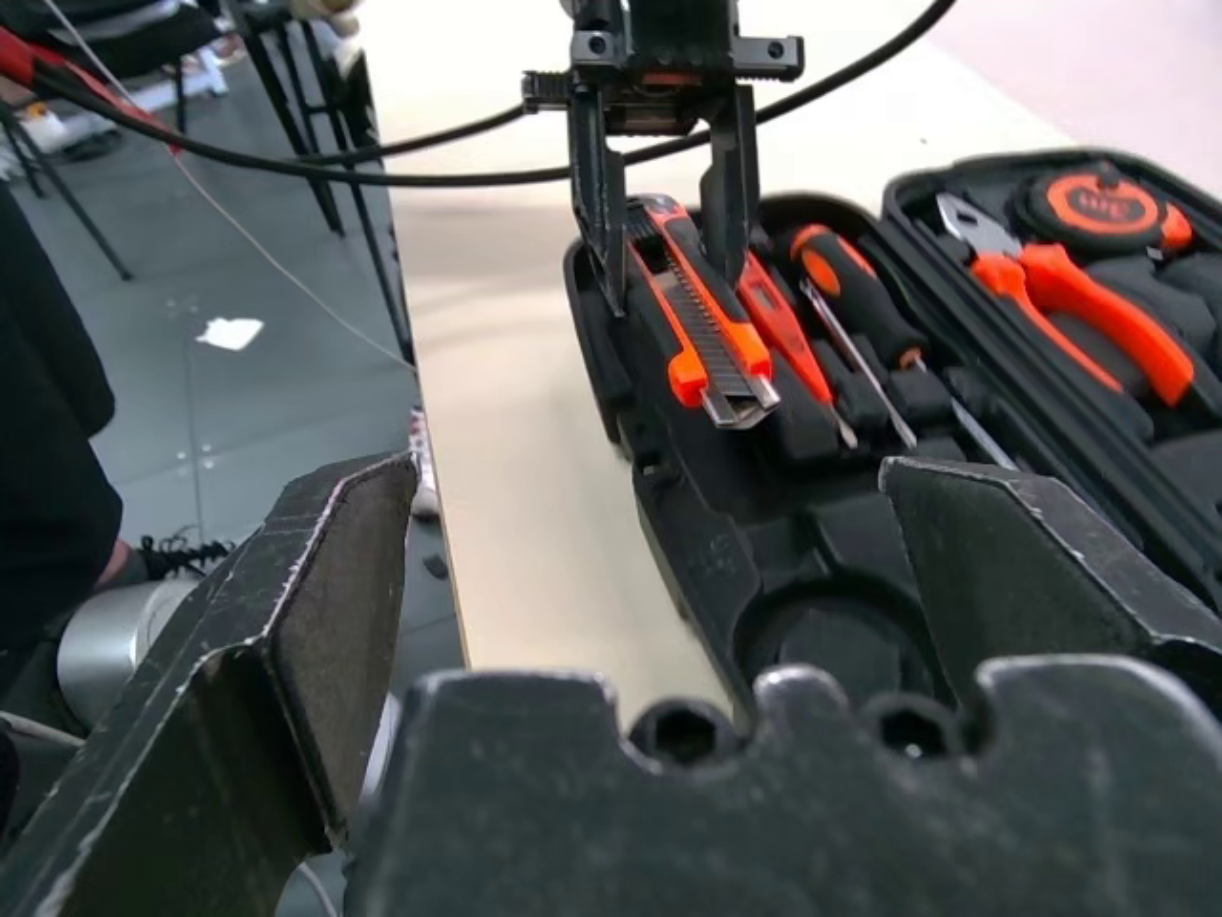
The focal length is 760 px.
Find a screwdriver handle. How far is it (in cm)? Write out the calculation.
Location: (842, 276)
Endpoints: (836, 312), (878, 279)
Apparent size = √((878 - 836)² + (312 - 279)²) = 53 px
Real size ≈ 2.2 cm
Depth = focal length × real size / apparent size = 760 × 2.2 / 53 = 31.5 cm
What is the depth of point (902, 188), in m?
0.347
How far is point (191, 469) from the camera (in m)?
1.311
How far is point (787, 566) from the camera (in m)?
0.223
